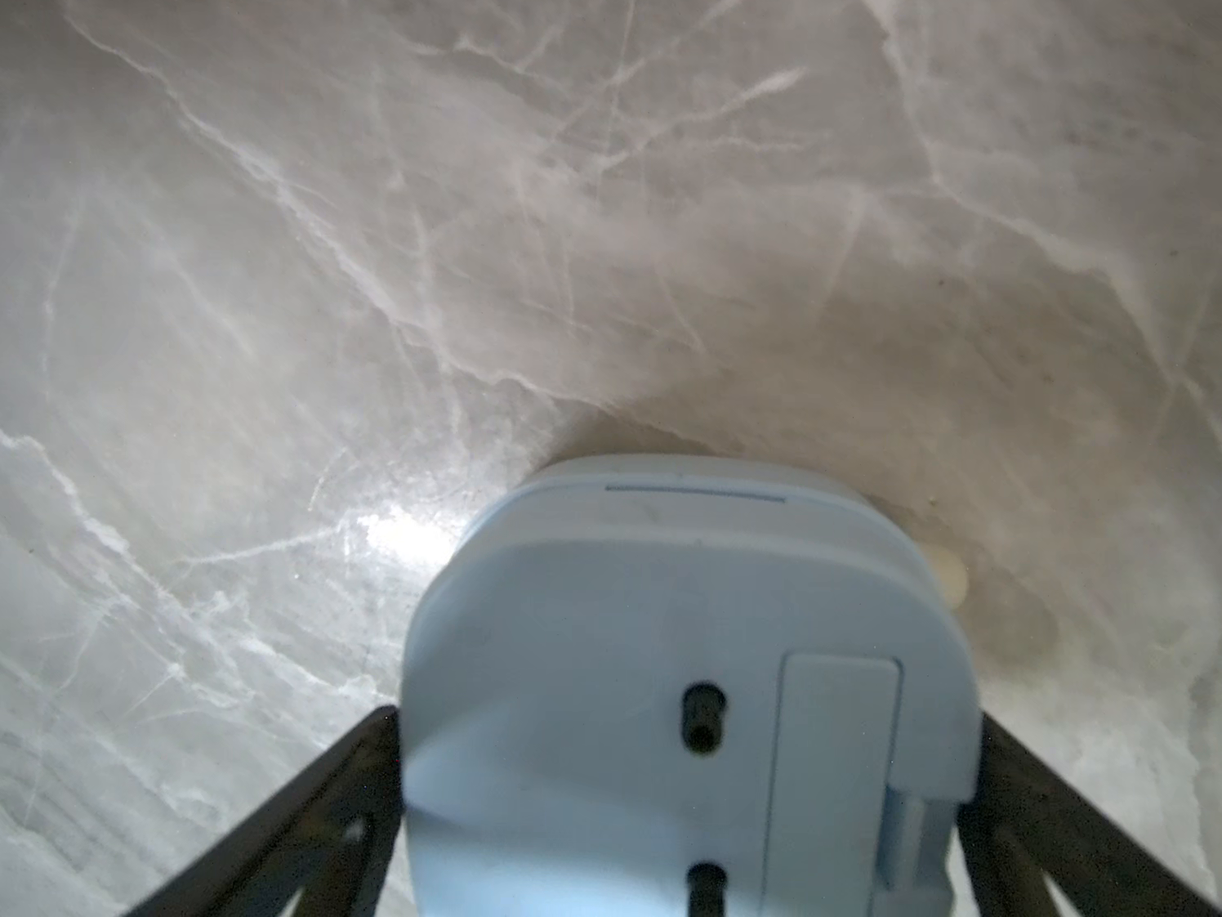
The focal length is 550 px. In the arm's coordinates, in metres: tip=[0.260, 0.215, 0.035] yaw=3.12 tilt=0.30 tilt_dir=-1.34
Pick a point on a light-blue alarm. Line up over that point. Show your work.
Light-blue alarm: at (614, 615)
Spot straight below the gripper: (677, 739)
Offset right in the picture: about -0.008 m
Offset up in the picture: about 0.028 m
Picture right, in the arm's axes = (cos(yaw), sin(yaw)) = (cos(3.12), sin(3.12)) = (-1.000, 0.022)
Picture up, in the arm's axes = (-sin(yaw), cos(yaw)) = (-0.022, -1.000)
Move = offset right * picture right + offset up * picture up = -0.008 * (-1.000, 0.022) + 0.028 * (-0.022, -1.000) = (0.007, -0.028) m
Goal = tip + move = (0.260, 0.215) + (0.007, -0.028) = (0.267, 0.187) m
Distance to move = sqrt(0.007^2 + (-0.028)^2) = 0.029 m
Lined up before moving (within 0.02 m)? 0.029 >= 0.02, so no
